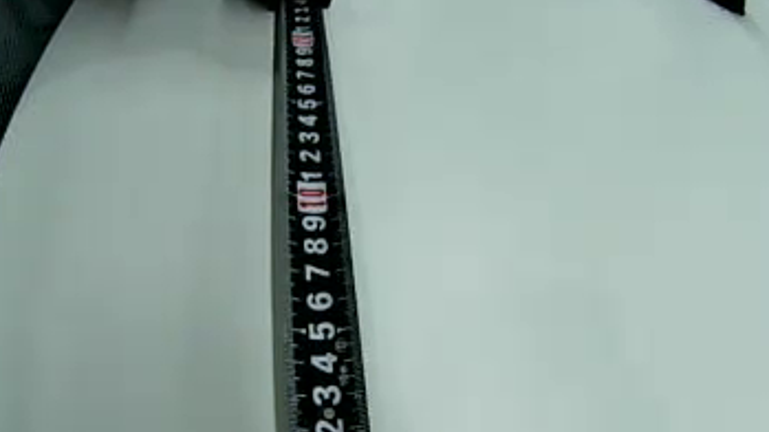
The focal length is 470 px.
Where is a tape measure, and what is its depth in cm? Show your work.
Position in the image: (316, 289)
Edge pixels: (276, 256), (349, 249)
Apparent size = sqrt((349 - 276)**2 + (256 - 249)**2) = 73 px
Actual size ~ 2.4 cm
Distance from the camera = focal length * actual size / apparent size = 470 * 2.4 / 73 = 15.5 cm
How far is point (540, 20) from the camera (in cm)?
24.7
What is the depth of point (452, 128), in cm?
19.8
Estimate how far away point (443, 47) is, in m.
0.226
